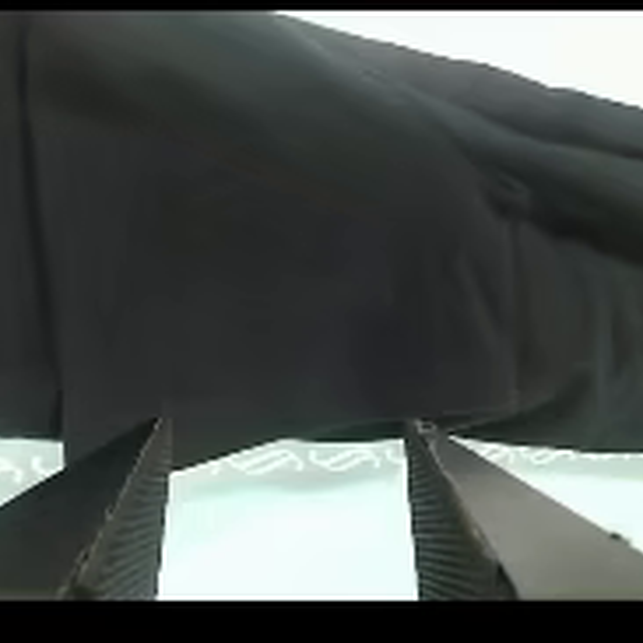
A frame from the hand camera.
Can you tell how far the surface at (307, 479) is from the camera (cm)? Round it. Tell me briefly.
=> 33 cm, roughly.
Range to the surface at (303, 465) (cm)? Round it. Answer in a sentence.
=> That's 33 cm.
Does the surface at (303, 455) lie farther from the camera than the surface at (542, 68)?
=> no
